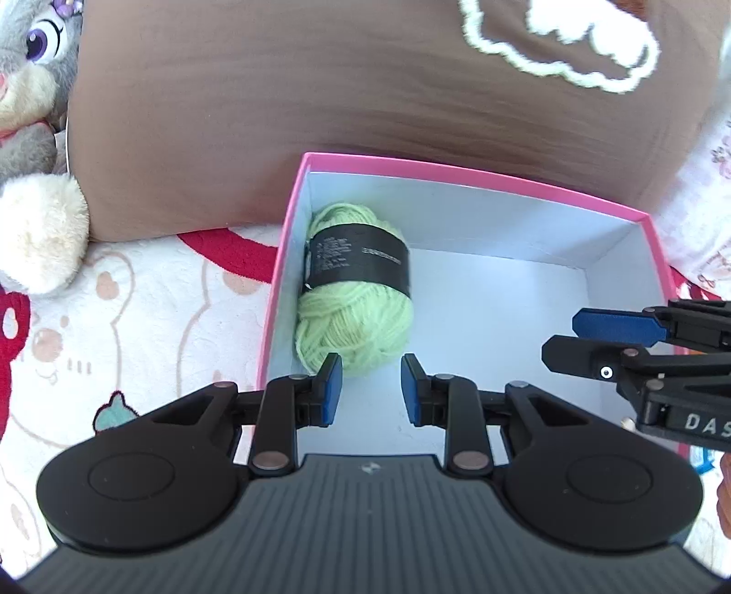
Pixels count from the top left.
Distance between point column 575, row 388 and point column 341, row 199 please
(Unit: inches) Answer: ~10.2 inches
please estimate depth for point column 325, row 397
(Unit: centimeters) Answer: ~10.3 centimeters
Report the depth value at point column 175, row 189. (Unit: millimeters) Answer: ~230 millimeters
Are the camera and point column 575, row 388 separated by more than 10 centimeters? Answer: Yes
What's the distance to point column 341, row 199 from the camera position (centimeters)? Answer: ~23.0 centimeters
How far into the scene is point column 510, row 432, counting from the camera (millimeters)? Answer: ~81 millimeters
